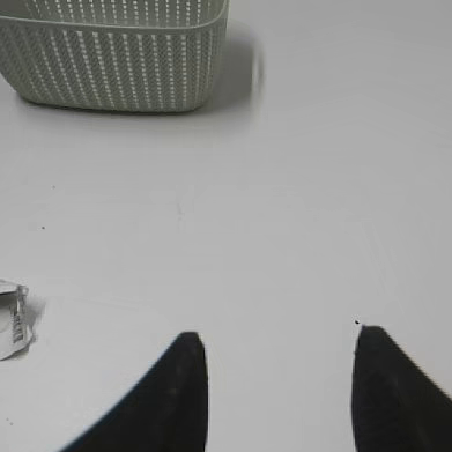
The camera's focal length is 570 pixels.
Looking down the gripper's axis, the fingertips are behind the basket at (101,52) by 0.38m.
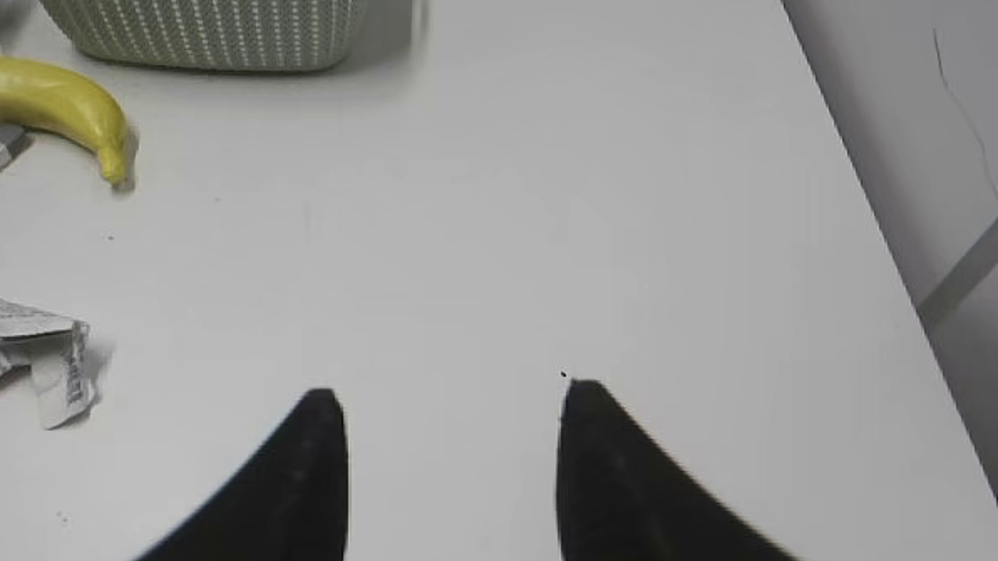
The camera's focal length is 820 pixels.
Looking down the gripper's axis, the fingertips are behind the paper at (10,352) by 0.23m.
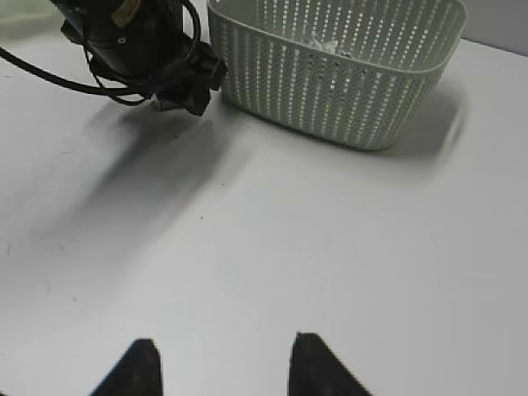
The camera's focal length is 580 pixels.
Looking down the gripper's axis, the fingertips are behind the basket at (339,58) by 0.36m.
